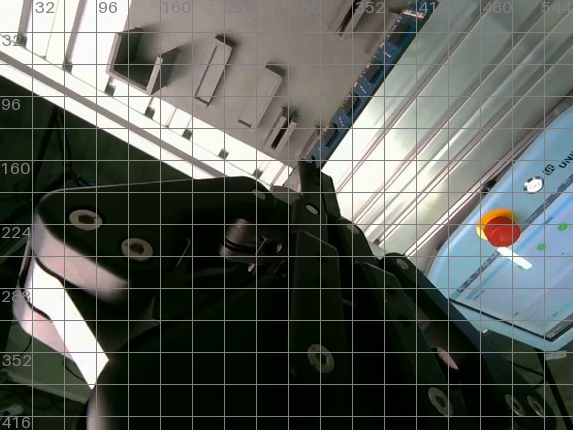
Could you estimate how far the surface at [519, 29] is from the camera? around 11.3 in
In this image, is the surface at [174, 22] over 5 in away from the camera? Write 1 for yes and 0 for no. 1
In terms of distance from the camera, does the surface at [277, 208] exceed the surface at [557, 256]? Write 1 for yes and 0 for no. 0
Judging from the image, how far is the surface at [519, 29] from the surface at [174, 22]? around 11.1 in
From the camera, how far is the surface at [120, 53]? around 10.8 in
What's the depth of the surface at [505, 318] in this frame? around 16.6 in
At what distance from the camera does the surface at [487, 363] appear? around 3.5 in
